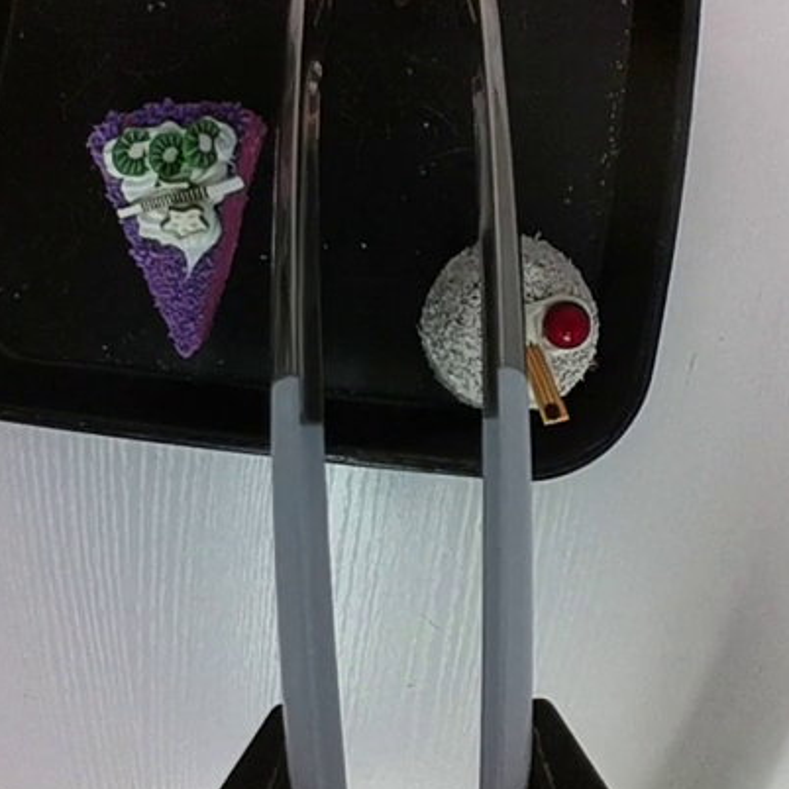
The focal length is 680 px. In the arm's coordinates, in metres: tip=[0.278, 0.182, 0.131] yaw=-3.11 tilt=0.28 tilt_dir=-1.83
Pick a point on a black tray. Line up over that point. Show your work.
Black tray: at (20, 77)
Spot straight below the gripper: (379, 470)
Gap right in the image: about -0.120 m
Gap up in the image: about 0.139 m
Image right, in the arm's axes = (cos(yaw), sin(yaw)) = (cos(-3.11), sin(-3.11)) = (-1.000, -0.032)
Image up, in the arm's axes = (-sin(yaw), cos(yaw)) = (0.032, -1.000)
Move = gap right * image right + gap up * image up = -0.120 * (-1.000, -0.032) + 0.139 * (0.032, -1.000) = (0.124, -0.135) m
Goal = tip + move = (0.278, 0.182) + (0.124, -0.135) = (0.402, 0.047) m
Distance to move = sqrt(0.124^2 + (-0.135)^2) = 0.183 m
Lined up before moving (within 0.02 m)? 0.183 >= 0.02, so no
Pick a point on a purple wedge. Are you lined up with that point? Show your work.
Purple wedge: at (177, 214)
Spot straight below the gripper: (379, 470)
Gap right in the image: about -0.052 m
Gap up in the image: about 0.083 m
Image right, in the arm's axes = (cos(yaw), sin(yaw)) = (cos(-3.11), sin(-3.11)) = (-1.000, -0.032)
Image up, in the arm's axes = (-sin(yaw), cos(yaw)) = (0.032, -1.000)
Move = gap right * image right + gap up * image up = -0.052 * (-1.000, -0.032) + 0.083 * (0.032, -1.000) = (0.055, -0.081) m
Goal = tip + move = (0.278, 0.182) + (0.055, -0.081) = (0.333, 0.101) m
Distance to move = sqrt(0.055^2 + (-0.081)^2) = 0.098 m
Lined up (within 0.02 m)? 0.098 >= 0.02, so no
